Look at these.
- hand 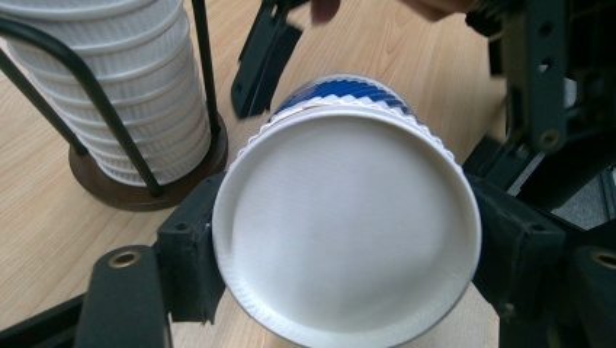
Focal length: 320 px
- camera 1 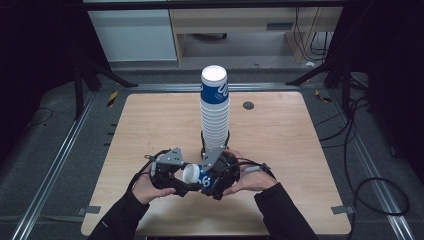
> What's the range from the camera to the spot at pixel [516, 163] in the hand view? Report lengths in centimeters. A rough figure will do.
Roughly 10 centimeters.
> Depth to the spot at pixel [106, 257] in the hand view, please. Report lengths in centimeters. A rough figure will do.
Roughly 6 centimeters.
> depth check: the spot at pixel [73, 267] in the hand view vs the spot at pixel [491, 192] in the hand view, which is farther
The spot at pixel [73, 267] in the hand view.
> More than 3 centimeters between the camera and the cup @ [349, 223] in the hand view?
Yes.
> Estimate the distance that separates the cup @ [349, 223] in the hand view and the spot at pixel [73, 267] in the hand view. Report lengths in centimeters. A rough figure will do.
Roughly 19 centimeters.
